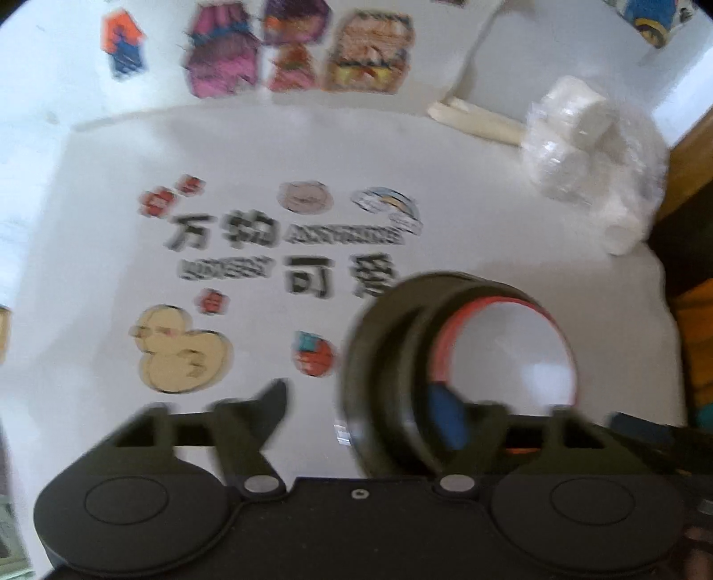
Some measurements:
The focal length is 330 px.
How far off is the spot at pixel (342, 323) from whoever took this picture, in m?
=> 0.227 meters
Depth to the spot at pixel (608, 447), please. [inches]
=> 2.4 inches
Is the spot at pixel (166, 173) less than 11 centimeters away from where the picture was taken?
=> No
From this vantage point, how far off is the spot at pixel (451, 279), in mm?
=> 213 millimeters
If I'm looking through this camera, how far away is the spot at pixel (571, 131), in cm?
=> 25.4 centimeters
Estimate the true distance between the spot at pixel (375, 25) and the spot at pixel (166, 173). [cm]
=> 23.5 centimeters
